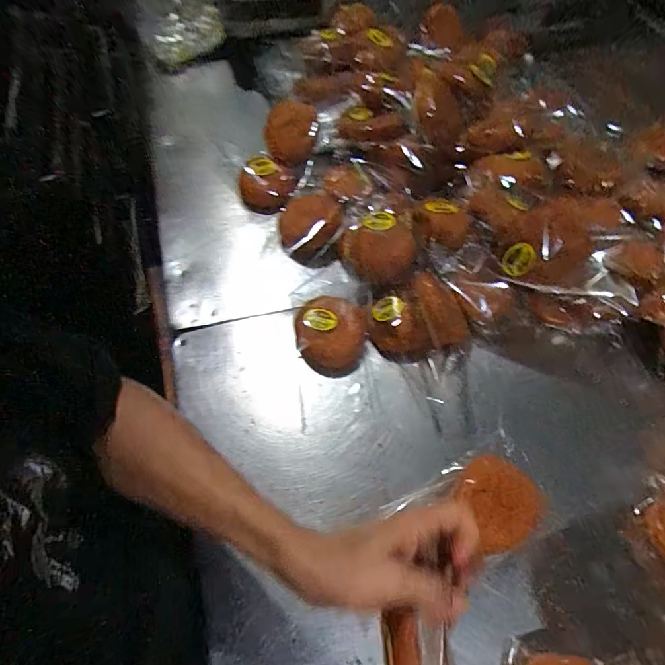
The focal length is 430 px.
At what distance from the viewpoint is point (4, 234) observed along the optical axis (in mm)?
715

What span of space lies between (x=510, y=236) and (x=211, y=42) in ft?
2.503

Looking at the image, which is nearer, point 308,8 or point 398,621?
point 398,621

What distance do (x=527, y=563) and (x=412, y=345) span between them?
273mm

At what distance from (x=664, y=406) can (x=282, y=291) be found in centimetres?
52.4

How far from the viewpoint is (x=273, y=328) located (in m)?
0.585

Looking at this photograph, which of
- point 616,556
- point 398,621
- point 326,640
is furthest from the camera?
point 616,556

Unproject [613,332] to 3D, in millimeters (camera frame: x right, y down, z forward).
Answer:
(396, 0, 603)

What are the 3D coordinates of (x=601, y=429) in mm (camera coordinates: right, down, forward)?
(339, 122, 537)

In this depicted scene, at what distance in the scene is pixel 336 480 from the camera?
0.496 m

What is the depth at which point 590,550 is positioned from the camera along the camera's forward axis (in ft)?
1.549

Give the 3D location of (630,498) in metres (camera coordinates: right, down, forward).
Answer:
(0.344, 0.191, 0.493)

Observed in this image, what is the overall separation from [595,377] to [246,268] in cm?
51.4

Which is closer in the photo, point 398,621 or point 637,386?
point 398,621

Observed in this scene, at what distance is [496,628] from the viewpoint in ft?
1.417

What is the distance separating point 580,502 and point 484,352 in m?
0.203

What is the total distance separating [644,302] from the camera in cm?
54.9

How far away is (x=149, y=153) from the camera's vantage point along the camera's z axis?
82.8 cm

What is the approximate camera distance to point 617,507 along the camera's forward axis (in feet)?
1.607

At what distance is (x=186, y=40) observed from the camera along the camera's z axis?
908 mm

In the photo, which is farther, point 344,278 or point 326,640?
point 344,278

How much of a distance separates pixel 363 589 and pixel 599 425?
0.422m

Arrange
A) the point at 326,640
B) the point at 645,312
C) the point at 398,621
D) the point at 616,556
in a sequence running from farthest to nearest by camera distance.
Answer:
the point at 645,312, the point at 616,556, the point at 326,640, the point at 398,621
